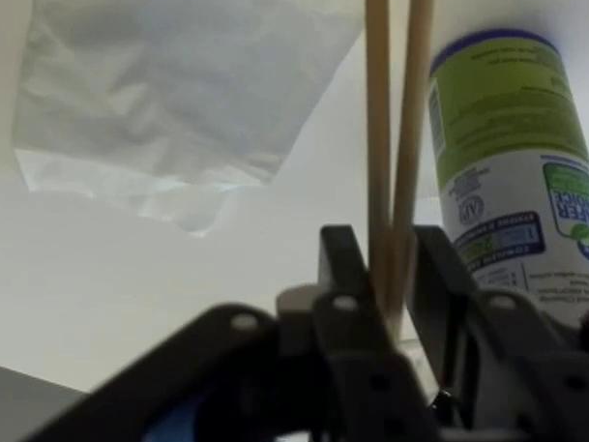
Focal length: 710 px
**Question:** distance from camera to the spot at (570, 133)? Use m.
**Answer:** approximately 0.234 m

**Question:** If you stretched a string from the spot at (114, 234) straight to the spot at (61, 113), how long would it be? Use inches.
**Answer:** approximately 4.6 in

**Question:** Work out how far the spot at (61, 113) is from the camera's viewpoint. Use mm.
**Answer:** approximately 273 mm

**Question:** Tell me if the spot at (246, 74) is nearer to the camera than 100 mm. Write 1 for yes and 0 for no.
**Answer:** 0

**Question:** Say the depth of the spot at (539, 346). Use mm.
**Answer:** approximately 116 mm

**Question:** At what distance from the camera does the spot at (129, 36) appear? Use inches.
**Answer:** approximately 9.5 in

